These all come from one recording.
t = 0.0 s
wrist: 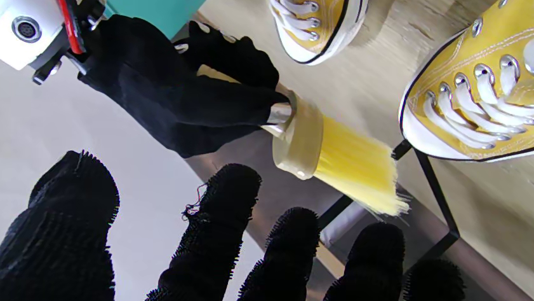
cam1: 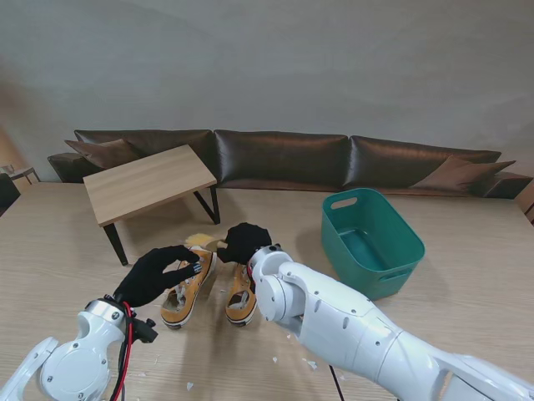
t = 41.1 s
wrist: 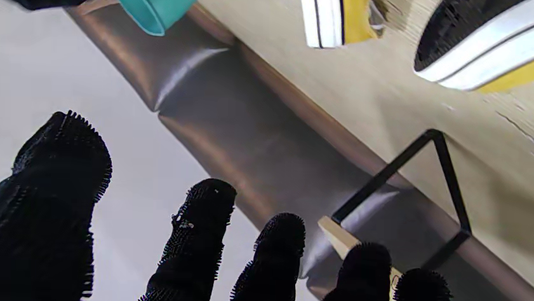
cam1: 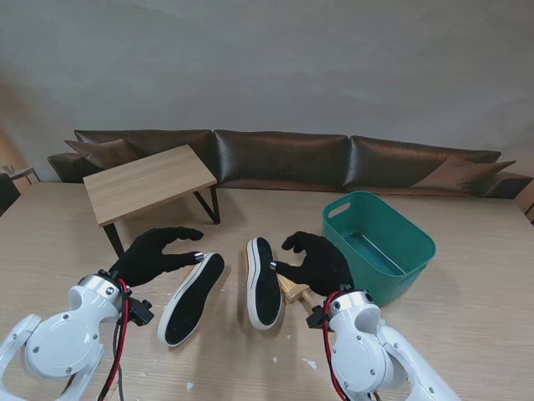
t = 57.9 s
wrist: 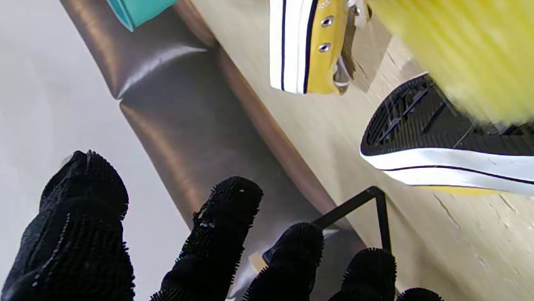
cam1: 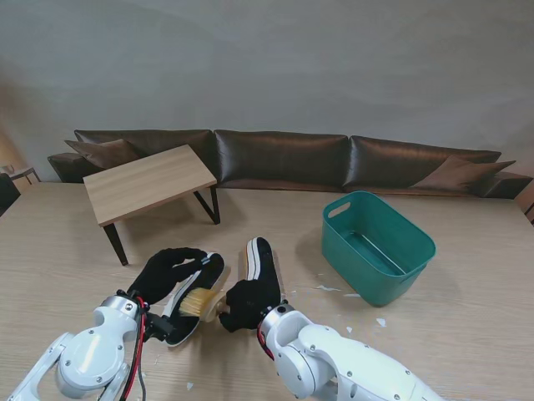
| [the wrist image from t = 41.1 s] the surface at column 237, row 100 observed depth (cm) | 65.9 |
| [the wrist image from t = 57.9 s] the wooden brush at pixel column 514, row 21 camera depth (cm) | 9.0 |
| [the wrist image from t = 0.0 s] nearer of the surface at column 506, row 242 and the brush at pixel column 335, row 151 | brush at pixel column 335, row 151 |
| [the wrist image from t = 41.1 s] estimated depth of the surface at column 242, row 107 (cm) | 65.4 |
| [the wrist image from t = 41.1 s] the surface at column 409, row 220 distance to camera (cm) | 53.0 |
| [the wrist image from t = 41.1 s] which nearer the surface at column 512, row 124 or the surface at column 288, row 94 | surface at column 512, row 124 |
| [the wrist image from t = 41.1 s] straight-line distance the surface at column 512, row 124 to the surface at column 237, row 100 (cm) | 43.7 |
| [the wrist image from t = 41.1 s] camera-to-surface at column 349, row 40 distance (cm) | 33.1 |
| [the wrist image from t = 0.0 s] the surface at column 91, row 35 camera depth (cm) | 18.3 |
